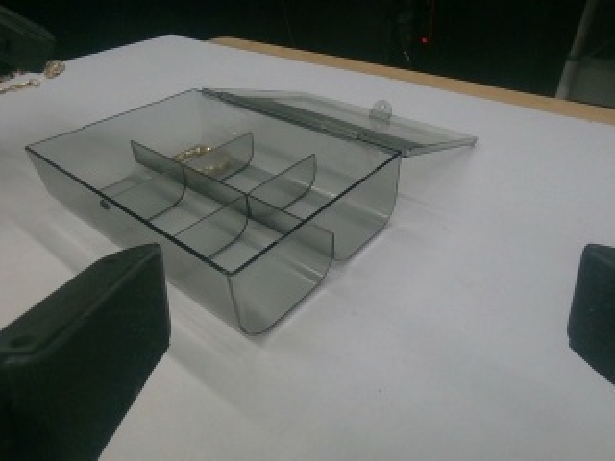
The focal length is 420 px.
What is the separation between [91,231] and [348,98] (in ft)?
0.889

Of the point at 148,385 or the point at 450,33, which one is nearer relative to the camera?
the point at 148,385

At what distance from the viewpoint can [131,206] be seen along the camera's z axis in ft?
0.887

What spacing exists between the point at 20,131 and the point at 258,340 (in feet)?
1.079

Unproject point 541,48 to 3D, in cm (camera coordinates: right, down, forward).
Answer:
(90.7, -70.6, 158.2)

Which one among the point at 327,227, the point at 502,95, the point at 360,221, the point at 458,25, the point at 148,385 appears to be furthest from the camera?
the point at 458,25

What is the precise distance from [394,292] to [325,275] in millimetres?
36

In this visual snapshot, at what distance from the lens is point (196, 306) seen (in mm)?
201

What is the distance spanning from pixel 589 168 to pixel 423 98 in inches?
6.72

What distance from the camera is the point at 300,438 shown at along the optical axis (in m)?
0.149

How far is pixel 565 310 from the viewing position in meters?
0.190

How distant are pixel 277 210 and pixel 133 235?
0.071 meters

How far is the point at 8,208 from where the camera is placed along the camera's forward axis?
275 millimetres

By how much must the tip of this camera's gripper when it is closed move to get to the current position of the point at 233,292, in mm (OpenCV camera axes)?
(-40, 17, 48)

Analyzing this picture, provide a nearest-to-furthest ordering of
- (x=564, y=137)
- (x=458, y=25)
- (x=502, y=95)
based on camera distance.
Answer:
1. (x=564, y=137)
2. (x=502, y=95)
3. (x=458, y=25)

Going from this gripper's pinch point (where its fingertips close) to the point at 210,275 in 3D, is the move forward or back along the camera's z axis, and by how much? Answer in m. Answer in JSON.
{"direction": "forward", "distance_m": 0.052}

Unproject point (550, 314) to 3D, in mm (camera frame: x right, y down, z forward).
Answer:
(112, 39, 189)

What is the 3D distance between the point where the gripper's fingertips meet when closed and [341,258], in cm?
10.8

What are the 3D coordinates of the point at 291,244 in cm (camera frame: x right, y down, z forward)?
(-0.7, 0.6, 17.5)

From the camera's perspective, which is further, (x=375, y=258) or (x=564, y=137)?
(x=564, y=137)

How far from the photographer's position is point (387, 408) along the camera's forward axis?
156mm

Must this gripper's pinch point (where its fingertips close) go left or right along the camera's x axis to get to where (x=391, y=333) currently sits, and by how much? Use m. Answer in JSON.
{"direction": "right", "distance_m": 0.025}

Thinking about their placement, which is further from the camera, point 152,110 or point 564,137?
point 564,137

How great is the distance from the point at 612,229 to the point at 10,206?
374 millimetres

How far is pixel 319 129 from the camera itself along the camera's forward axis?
25.6 centimetres

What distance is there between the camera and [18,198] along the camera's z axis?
0.935ft

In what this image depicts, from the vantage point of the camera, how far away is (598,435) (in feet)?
0.472
